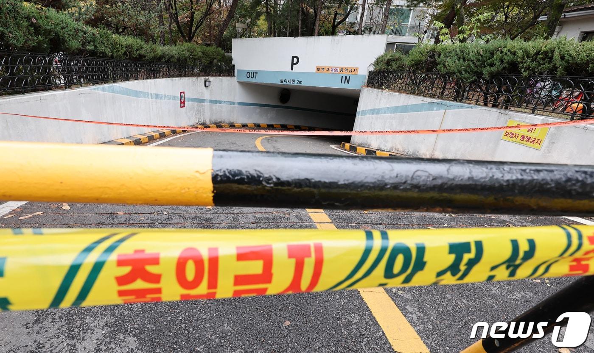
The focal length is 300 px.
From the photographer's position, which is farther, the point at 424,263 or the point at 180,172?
the point at 424,263

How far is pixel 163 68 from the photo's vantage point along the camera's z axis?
11.1m

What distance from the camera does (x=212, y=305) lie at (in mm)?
2182

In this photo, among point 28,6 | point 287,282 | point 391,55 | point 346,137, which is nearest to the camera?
point 287,282

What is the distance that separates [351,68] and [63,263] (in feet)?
40.6

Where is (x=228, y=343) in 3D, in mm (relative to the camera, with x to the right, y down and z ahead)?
(-439, 1066, 1884)

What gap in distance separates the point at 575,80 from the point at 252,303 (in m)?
6.56

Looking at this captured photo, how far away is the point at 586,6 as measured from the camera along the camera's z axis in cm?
1349

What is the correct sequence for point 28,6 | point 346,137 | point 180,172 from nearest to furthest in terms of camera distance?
point 180,172 < point 28,6 < point 346,137

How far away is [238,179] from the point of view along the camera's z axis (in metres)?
0.60

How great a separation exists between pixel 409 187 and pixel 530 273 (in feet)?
1.61

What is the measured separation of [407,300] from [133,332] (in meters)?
2.00

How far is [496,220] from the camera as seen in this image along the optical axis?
154 inches

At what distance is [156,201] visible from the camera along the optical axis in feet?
1.97

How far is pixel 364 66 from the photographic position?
1145cm

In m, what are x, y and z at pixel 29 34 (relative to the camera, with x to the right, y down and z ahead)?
(-5.07, -2.70, 5.61)

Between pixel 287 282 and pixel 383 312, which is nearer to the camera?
pixel 287 282

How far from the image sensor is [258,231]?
0.71 metres

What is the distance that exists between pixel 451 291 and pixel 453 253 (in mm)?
2132

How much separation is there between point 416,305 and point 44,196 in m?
2.45

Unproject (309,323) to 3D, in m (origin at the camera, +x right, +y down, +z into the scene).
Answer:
(0.09, 1.04, 2.08)

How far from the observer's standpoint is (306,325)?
6.77ft

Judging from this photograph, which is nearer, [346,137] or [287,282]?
[287,282]
